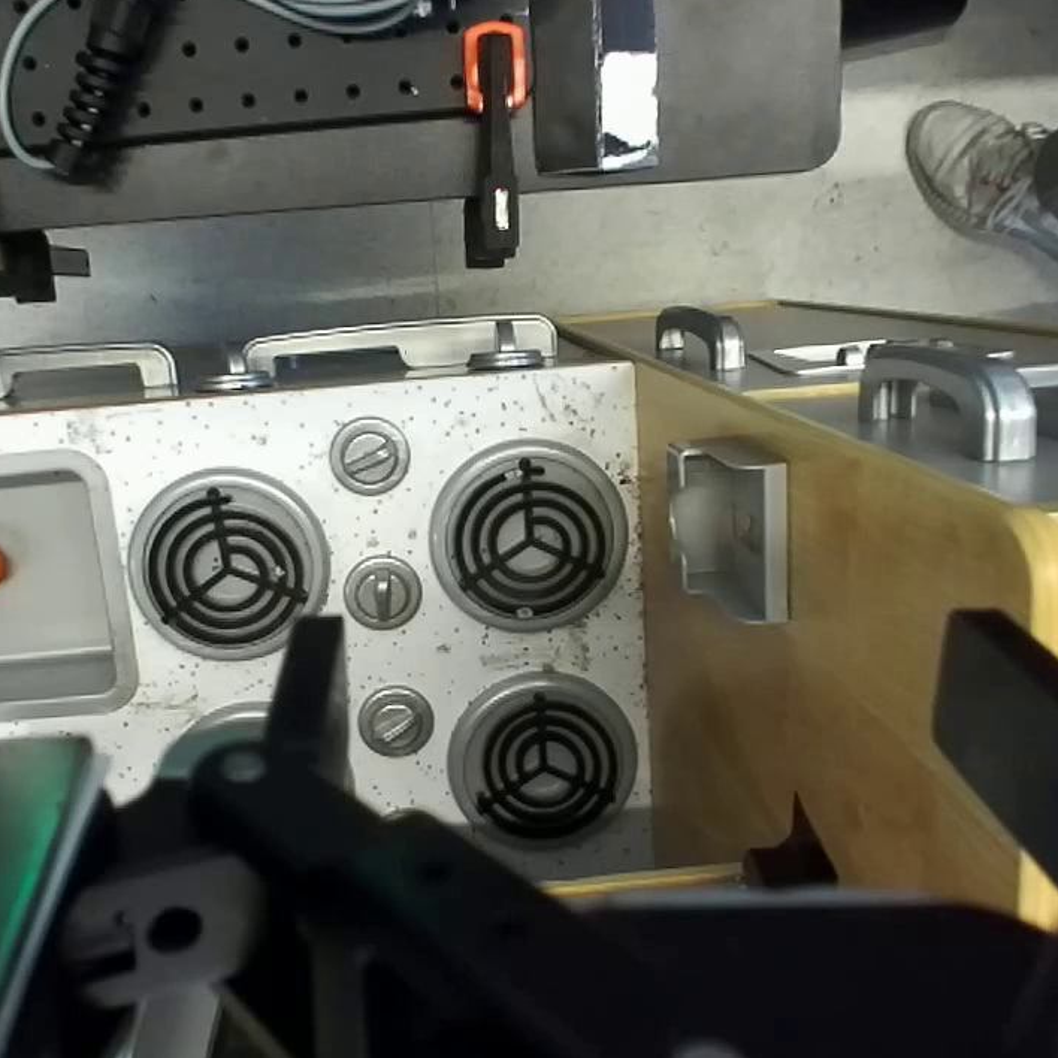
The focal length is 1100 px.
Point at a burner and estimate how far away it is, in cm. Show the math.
Position in the image: (227, 540)
Edges: (130, 565), (326, 565)
Apparent size = 326 - 130 = 196 px
Real size: about 12.8 cm
Distance from the camera = focal length * real size / apparent size = 1100 * 12.8 / 196 = 71.8 cm
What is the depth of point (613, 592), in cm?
76.0
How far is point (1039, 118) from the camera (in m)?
1.21
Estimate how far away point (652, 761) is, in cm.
77.4
